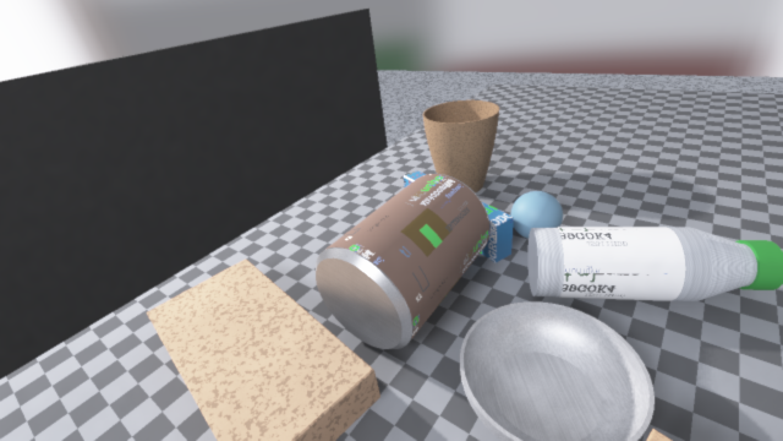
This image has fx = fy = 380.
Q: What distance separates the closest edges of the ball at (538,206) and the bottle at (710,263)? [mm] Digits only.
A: 21
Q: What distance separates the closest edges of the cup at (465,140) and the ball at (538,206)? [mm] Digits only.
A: 64
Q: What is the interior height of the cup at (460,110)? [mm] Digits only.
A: 73
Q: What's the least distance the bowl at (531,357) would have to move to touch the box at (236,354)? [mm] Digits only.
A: 44
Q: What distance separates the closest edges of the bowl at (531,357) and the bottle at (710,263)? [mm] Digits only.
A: 17
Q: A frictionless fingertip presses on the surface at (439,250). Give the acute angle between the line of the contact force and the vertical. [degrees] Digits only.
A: 58
